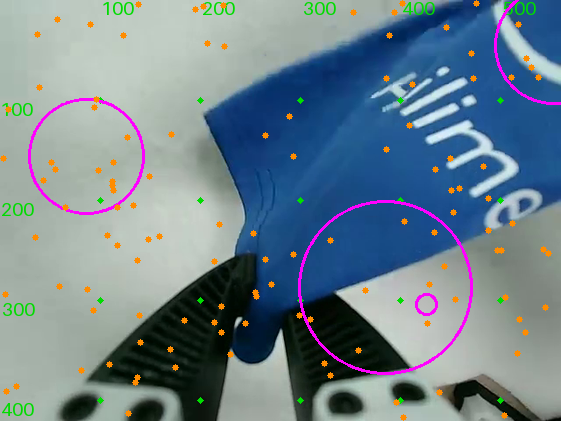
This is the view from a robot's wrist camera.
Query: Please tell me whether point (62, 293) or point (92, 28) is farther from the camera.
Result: point (62, 293)
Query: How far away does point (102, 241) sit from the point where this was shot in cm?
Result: 24.8cm
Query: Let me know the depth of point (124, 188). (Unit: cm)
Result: 23.8cm
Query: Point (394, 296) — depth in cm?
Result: 24.6cm
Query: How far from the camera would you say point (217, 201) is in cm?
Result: 23.6cm
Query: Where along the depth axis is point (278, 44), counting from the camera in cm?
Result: 21.1cm
